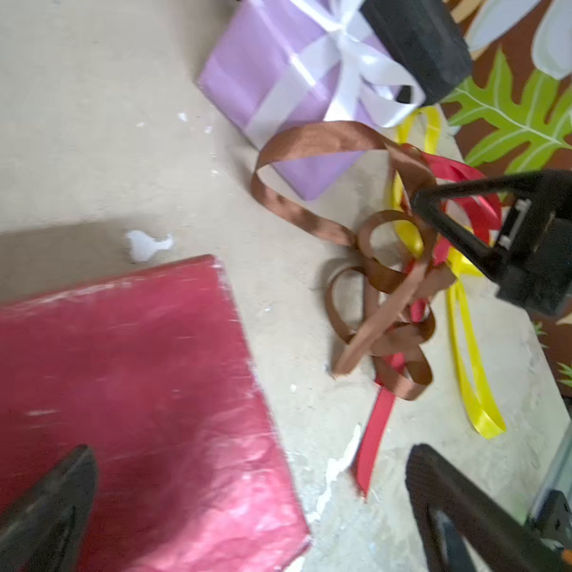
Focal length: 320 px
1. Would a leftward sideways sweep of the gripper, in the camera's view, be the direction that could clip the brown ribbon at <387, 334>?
No.
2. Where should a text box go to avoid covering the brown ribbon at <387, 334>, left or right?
Left.
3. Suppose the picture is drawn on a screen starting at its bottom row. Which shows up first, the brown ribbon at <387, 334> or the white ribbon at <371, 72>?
The brown ribbon.
